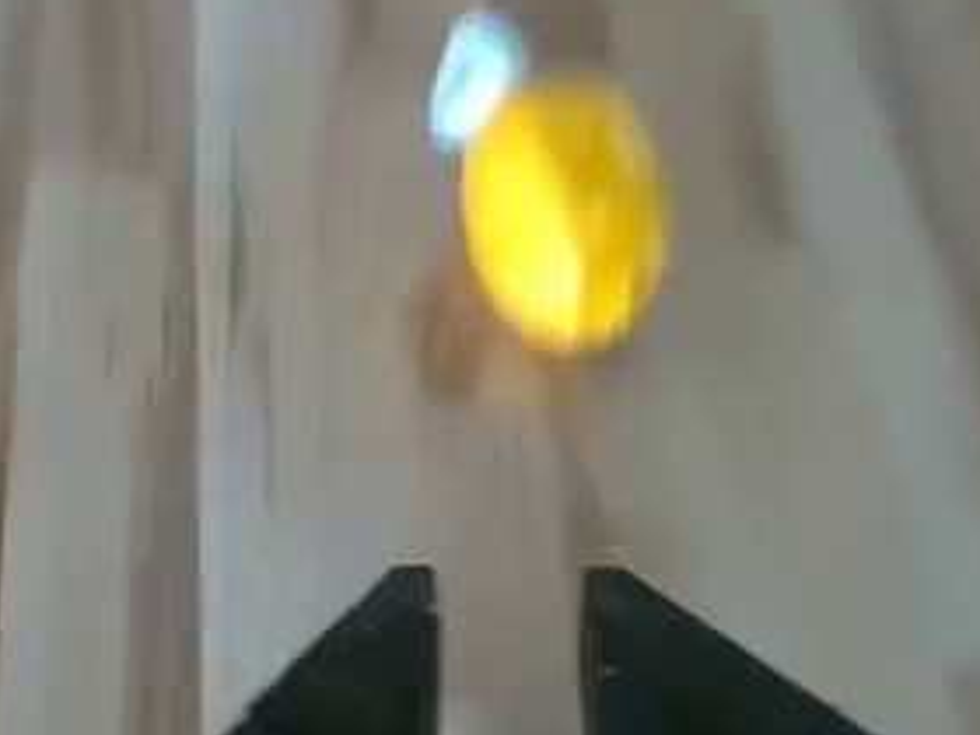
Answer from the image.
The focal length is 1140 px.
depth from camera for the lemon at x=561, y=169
The depth is 0.274 metres.

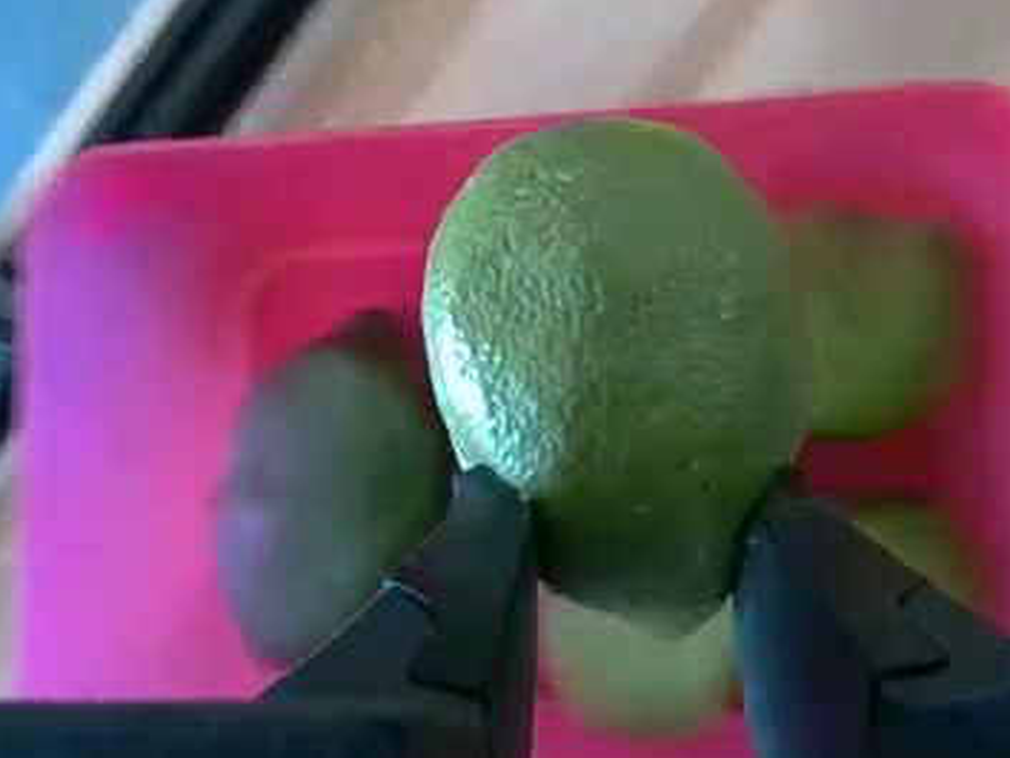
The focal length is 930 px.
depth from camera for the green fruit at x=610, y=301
The depth is 0.093 metres.

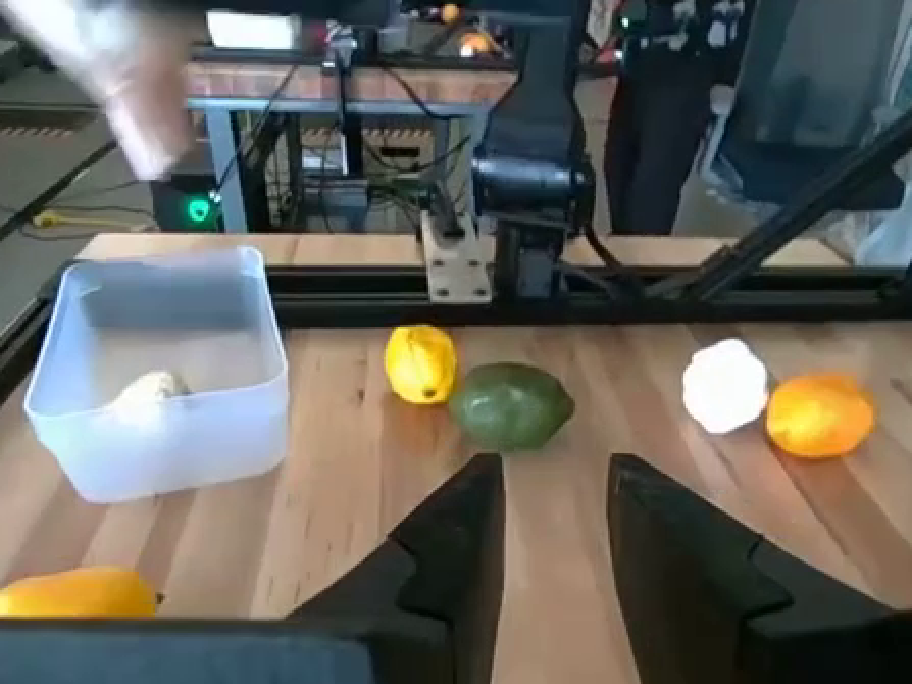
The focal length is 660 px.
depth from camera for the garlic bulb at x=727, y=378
The depth is 0.424 metres.

